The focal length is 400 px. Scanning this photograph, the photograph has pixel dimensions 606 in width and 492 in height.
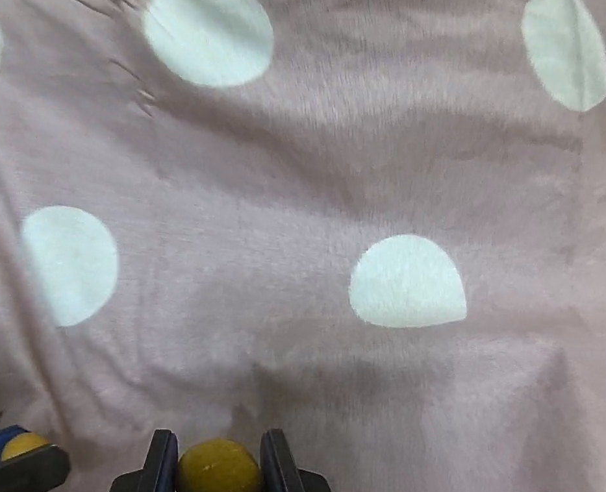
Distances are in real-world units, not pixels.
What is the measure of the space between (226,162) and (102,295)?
0.336 ft

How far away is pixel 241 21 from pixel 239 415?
204 mm

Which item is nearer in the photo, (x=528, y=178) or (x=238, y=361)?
(x=238, y=361)

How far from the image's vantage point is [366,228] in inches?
9.10

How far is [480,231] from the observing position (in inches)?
8.77

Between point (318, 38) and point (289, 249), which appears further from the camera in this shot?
point (289, 249)

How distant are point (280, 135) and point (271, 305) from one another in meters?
0.090

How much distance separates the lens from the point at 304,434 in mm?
175

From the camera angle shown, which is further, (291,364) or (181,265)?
(181,265)

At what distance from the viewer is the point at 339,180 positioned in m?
0.217

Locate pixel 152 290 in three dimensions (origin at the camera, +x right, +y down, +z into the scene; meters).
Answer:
(-0.082, 0.023, 0.206)

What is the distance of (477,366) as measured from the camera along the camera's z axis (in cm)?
16.7

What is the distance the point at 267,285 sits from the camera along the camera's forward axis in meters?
0.215

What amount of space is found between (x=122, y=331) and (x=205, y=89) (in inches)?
5.45

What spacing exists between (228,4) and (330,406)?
0.679ft

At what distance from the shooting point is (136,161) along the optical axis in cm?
22.3

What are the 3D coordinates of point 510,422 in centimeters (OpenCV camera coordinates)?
(9.6, 7.0, 14.8)

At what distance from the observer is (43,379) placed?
0.591 ft

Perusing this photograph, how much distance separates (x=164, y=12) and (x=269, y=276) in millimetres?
160

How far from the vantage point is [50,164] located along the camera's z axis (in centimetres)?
20.8

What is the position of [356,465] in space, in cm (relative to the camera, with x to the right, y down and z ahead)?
(2.8, 9.7, 16.0)
